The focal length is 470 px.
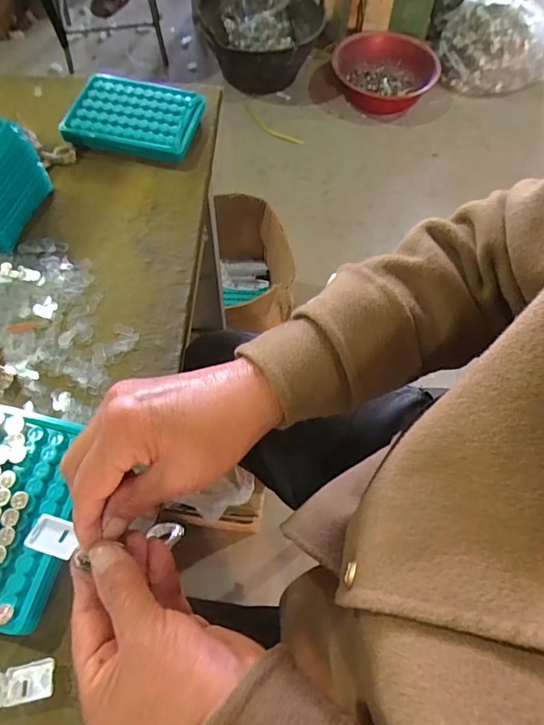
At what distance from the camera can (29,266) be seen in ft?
1.375

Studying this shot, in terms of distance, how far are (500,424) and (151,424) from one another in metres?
0.163

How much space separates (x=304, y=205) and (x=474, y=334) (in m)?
1.228

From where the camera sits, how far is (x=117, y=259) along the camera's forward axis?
1.408 ft

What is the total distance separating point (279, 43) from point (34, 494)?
1.703 metres

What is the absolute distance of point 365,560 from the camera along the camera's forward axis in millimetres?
233

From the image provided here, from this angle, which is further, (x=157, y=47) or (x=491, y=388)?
(x=157, y=47)

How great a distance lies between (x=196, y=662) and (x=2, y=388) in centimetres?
26.0

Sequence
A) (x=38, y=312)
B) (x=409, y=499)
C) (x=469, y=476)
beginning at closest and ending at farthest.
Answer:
(x=469, y=476) → (x=409, y=499) → (x=38, y=312)

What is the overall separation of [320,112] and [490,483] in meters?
1.734

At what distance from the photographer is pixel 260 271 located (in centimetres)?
115.0

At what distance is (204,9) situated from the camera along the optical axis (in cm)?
148.5

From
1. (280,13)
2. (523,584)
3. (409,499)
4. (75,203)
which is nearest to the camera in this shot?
(523,584)

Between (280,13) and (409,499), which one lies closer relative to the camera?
(409,499)

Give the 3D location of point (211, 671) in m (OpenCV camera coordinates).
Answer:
(-0.027, 0.139, 0.211)

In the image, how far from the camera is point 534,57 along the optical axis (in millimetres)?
1572

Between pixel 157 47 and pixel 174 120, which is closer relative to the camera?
pixel 174 120

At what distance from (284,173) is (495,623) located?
1.484m

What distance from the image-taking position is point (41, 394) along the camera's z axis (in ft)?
1.211

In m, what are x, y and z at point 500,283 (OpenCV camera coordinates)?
(0.141, -0.049, 0.290)

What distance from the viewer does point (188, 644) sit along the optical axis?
22.0 centimetres

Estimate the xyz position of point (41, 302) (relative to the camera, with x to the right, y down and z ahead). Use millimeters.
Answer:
(-199, -51, 405)

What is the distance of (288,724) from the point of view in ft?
0.672
